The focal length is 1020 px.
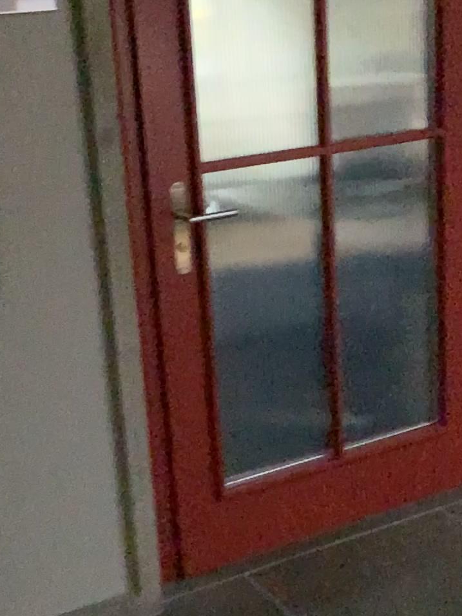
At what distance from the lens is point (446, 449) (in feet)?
10.4

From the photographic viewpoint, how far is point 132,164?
2.38m

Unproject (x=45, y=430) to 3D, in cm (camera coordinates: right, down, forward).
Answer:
(-44, 29, 241)

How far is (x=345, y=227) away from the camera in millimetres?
3974

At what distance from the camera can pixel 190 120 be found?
8.32 feet

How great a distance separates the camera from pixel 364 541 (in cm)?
292

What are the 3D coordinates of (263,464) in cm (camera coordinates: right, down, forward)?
(9, 44, 289)

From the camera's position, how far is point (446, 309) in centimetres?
305

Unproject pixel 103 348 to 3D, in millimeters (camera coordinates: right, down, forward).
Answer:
(-305, 96, 2437)

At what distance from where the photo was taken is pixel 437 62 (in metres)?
2.94

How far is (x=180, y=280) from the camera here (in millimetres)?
2579

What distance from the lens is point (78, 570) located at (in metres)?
2.55
